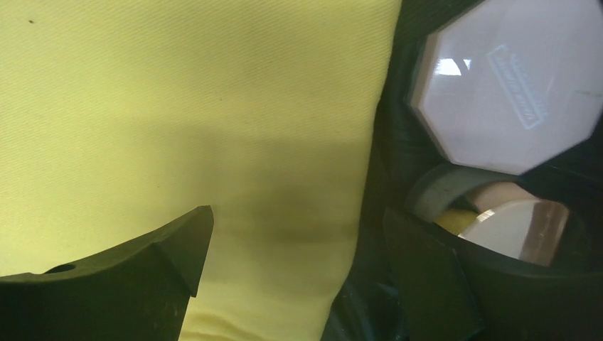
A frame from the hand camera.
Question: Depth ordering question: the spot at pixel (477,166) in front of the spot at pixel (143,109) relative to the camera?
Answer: yes

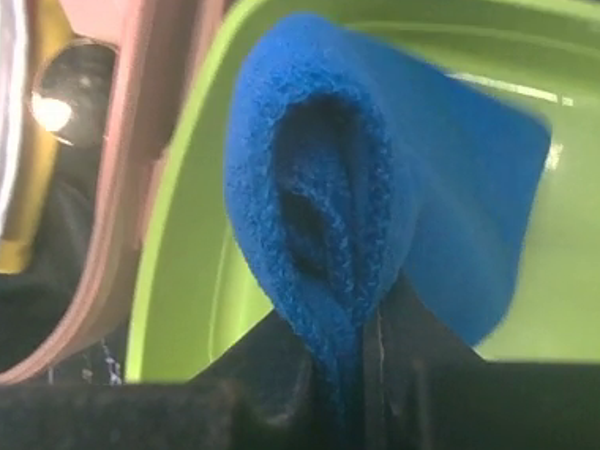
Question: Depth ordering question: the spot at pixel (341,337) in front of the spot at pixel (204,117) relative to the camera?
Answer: yes

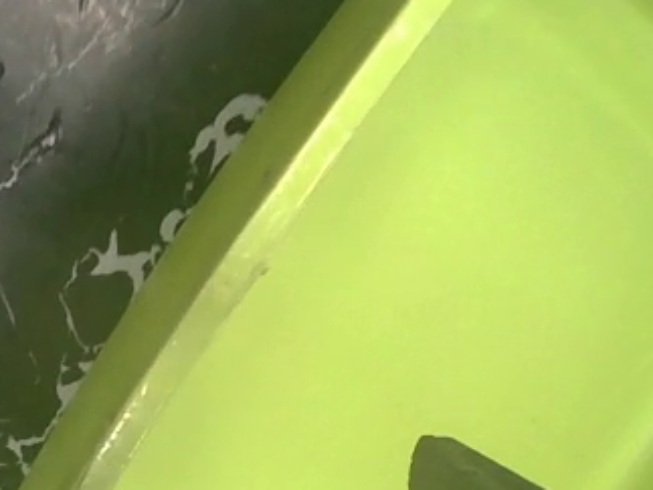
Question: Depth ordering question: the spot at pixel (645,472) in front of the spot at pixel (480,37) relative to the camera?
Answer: no

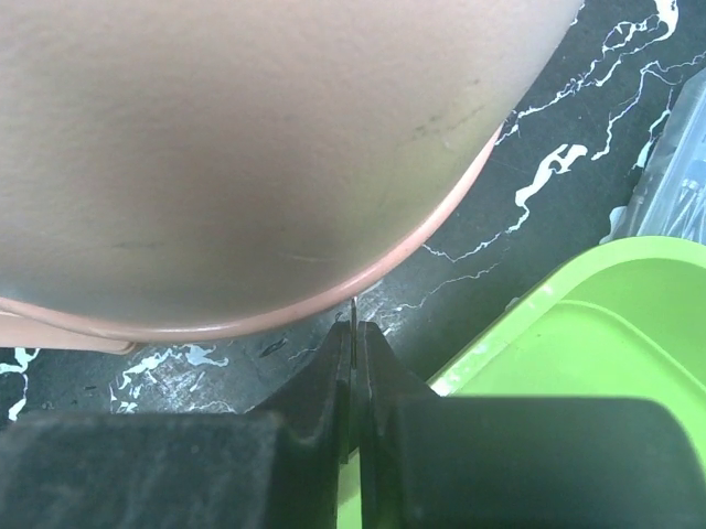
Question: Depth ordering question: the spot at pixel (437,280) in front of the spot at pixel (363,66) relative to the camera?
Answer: no

